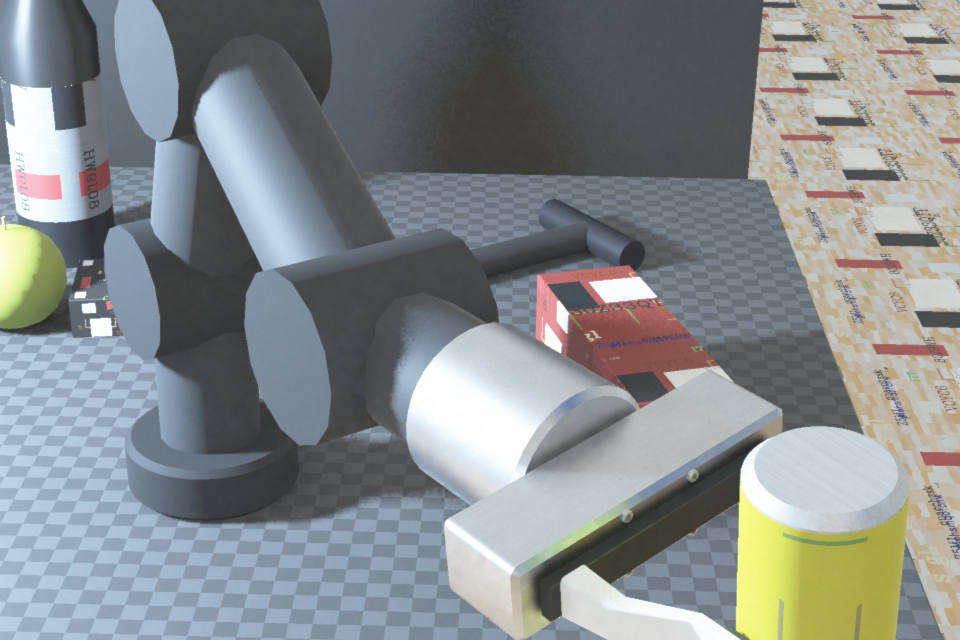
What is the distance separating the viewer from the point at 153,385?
43.60 inches

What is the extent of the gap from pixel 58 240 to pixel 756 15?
28.90 inches

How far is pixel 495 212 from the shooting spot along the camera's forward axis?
4.612ft

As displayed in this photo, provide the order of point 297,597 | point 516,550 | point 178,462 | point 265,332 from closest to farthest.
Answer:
point 516,550 → point 265,332 → point 297,597 → point 178,462

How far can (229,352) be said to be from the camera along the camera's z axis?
93.2 centimetres

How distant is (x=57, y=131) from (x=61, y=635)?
1.665 feet

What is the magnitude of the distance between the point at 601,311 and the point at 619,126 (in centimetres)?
63.3

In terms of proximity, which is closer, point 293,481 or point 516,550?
point 516,550

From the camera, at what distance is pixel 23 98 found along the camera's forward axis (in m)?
1.23

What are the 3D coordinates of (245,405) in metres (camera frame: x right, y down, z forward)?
(-0.140, 0.051, 0.955)

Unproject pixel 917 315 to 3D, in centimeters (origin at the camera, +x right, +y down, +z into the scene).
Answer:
(82.7, -0.9, 303.2)

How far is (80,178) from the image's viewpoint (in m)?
1.26

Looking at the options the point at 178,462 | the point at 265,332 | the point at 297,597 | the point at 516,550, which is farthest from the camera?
the point at 178,462

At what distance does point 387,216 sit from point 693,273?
0.28 meters

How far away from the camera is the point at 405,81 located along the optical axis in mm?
1641

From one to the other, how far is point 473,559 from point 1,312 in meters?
0.68

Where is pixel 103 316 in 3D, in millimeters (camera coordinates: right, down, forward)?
(-274, -3, 1168)

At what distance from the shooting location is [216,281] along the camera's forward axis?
2.958 ft

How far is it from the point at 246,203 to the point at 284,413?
0.350ft

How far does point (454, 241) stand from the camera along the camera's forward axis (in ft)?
2.35

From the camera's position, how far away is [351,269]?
2.255 feet

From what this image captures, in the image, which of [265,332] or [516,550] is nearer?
[516,550]

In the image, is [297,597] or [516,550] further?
[297,597]
